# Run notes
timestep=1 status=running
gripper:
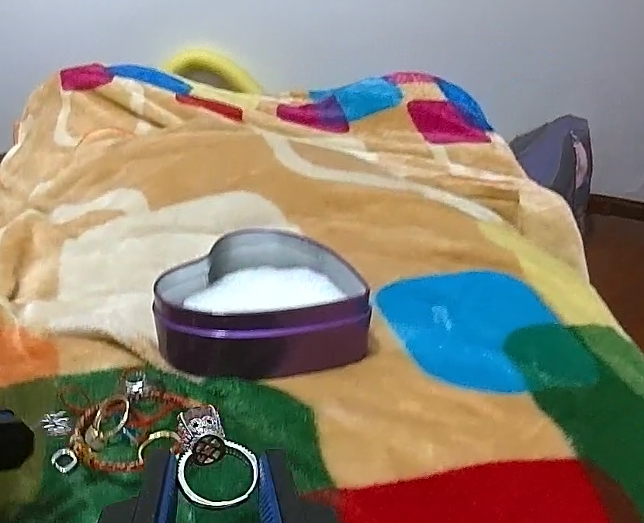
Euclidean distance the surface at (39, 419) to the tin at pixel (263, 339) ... 0.109 meters
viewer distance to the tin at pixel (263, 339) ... 0.199 meters
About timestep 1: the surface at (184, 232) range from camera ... 0.334 meters
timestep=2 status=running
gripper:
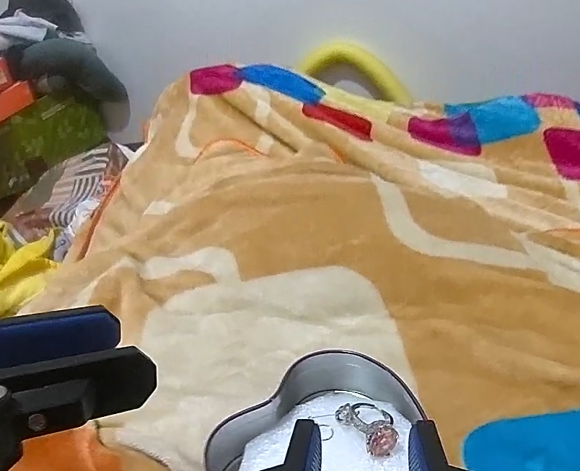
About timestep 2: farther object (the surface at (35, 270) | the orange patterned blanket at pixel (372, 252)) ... the surface at (35, 270)
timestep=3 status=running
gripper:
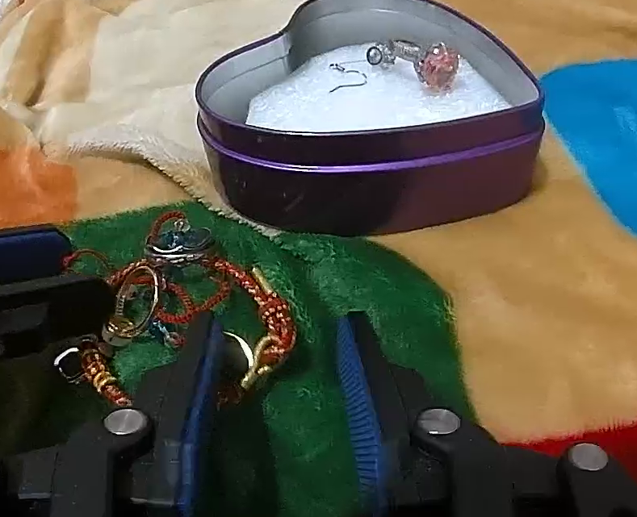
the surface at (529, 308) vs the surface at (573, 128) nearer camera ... the surface at (529, 308)
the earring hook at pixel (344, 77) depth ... 0.164 meters
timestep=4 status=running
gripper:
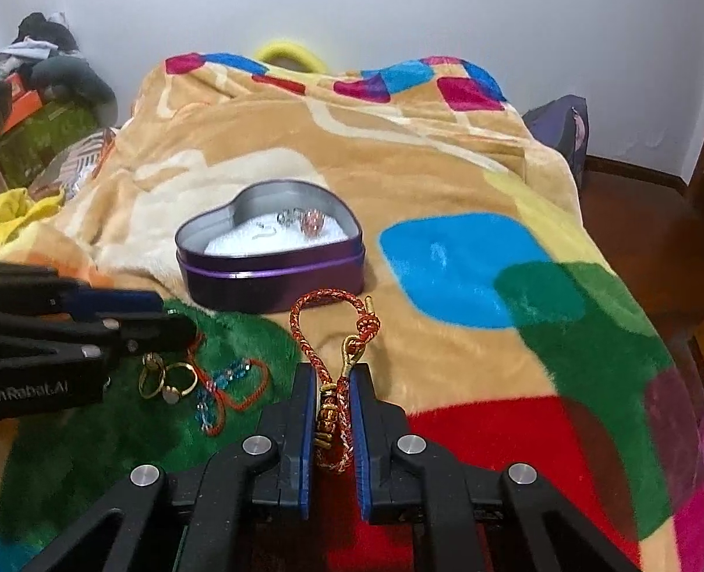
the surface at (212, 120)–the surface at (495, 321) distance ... 0.340 meters
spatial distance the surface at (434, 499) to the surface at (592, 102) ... 1.723 meters
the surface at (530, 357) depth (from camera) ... 0.147 meters
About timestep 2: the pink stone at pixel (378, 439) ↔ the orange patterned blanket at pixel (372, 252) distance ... 0.150 meters
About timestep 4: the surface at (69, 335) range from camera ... 0.098 meters
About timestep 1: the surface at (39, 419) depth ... 0.178 meters
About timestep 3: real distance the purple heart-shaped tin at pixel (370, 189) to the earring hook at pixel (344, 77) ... 0.058 meters
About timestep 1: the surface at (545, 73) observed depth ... 1.360 meters
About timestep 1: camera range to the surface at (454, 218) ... 0.347 meters
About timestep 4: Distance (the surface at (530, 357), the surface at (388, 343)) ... 0.066 meters
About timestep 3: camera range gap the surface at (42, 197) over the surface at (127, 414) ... 0.089 meters
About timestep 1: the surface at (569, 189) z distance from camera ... 1.261 meters
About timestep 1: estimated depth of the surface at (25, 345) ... 0.219 meters
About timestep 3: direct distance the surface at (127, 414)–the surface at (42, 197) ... 0.125 meters
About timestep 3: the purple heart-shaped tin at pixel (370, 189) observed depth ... 0.127 meters
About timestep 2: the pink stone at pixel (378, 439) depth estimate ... 0.176 meters
